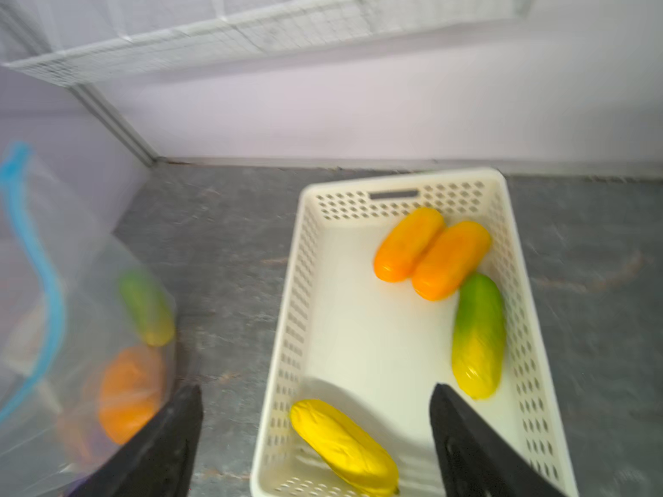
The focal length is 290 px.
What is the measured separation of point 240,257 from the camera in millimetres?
489

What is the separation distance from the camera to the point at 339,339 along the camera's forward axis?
384 millimetres

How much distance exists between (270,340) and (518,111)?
437 mm

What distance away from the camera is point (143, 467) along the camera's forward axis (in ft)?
0.219

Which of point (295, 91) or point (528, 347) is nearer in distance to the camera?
point (528, 347)

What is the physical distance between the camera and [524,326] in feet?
0.960

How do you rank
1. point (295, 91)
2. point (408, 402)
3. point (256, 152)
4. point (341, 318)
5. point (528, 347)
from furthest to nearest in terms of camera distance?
1. point (256, 152)
2. point (295, 91)
3. point (341, 318)
4. point (408, 402)
5. point (528, 347)

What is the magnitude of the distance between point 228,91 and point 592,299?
0.579m

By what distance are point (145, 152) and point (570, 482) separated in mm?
872

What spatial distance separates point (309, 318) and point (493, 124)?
355 mm

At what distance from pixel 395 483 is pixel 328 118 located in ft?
1.489

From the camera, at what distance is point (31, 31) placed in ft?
1.546

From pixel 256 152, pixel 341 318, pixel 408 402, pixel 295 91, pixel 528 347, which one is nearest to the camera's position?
pixel 528 347

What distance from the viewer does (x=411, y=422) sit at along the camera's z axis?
1.068ft

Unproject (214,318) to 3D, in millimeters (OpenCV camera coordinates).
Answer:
(-185, 102, 445)

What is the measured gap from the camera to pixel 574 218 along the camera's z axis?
0.393 meters

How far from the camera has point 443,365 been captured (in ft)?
1.126

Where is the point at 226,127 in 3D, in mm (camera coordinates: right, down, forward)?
(-210, -224, 552)

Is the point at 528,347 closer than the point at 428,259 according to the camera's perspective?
Yes

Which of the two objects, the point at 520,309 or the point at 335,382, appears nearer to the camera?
the point at 520,309

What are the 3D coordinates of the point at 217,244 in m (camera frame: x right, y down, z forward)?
(-0.209, -0.008, 0.515)

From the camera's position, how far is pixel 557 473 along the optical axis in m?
0.238

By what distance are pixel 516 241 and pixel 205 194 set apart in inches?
21.31
